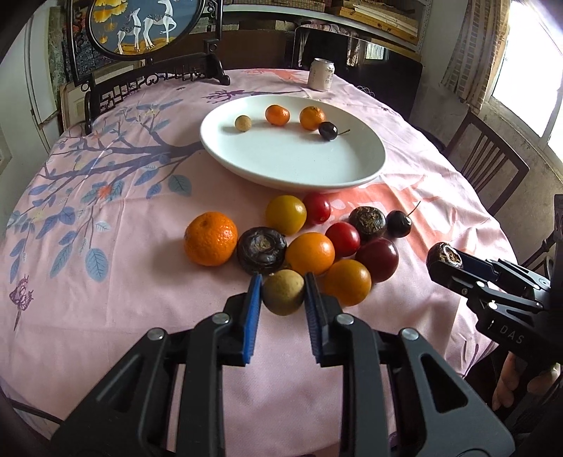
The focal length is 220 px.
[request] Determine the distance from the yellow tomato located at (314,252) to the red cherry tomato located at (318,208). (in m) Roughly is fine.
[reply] 0.05 m
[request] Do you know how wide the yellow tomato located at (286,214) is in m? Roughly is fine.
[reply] 0.03 m
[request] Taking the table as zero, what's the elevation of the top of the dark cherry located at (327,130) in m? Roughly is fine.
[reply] 0.03 m
